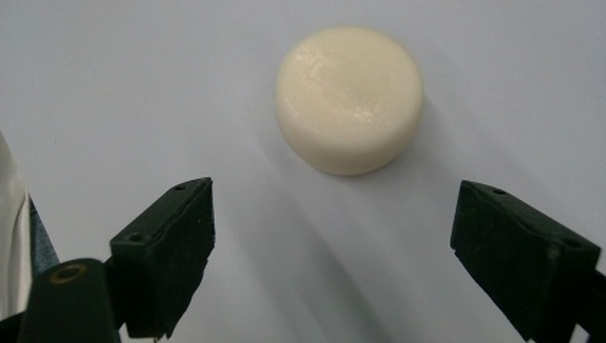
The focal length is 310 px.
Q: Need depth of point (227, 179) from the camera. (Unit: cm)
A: Roughly 15.9 cm.
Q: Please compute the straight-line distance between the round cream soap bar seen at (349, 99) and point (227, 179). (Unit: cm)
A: Roughly 7.3 cm.
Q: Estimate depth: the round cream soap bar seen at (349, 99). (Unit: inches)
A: Roughly 5.1 in.
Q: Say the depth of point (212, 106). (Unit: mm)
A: Roughly 171 mm.
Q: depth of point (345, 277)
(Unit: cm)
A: Roughly 14.3 cm.
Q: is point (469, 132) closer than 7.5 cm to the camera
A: No.
